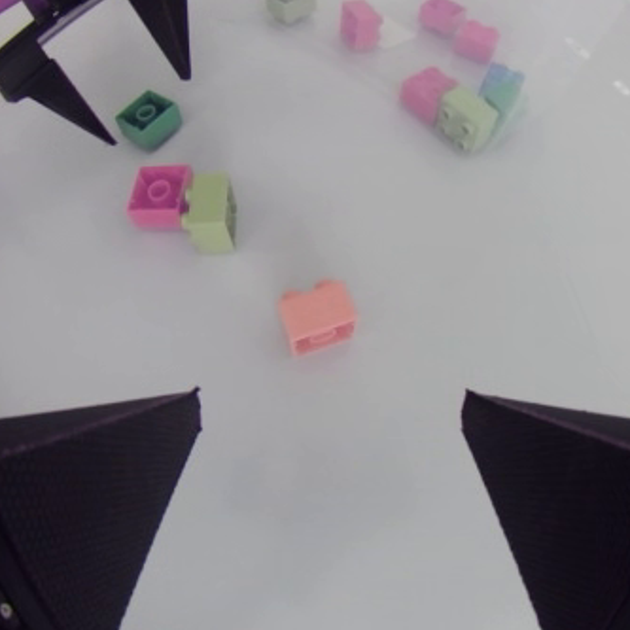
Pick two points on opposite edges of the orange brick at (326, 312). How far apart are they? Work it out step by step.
Real size ≈ 3.2 cm
Edges: (284, 326), (353, 305)
Apparent size = √((353 − 284)² + (326 − 305)²) = 72 px
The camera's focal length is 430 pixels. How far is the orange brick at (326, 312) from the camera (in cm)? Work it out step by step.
Distance from the camera = focal length × real size ÷ apparent size = 430 × 3.2 ÷ 72 = 19.1 cm
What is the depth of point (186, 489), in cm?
18.1
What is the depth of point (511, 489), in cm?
8.3
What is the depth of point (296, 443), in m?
0.192
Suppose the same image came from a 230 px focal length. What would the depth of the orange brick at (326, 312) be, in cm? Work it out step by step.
Distance from the camera = focal length × real size ÷ apparent size = 230 × 3.2 ÷ 72 = 10.2 cm
